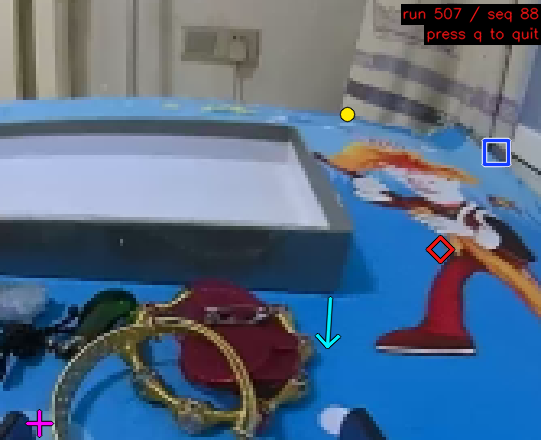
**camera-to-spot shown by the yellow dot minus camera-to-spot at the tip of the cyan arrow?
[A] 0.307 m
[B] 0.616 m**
B

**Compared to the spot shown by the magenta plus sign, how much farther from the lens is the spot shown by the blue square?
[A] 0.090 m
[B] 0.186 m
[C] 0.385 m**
C

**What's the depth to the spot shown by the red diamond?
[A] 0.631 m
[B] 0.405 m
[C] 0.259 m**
C

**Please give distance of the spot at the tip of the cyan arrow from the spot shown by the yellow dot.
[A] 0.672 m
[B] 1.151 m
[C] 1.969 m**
A

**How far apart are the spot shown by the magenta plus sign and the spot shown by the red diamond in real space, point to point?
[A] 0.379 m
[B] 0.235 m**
B

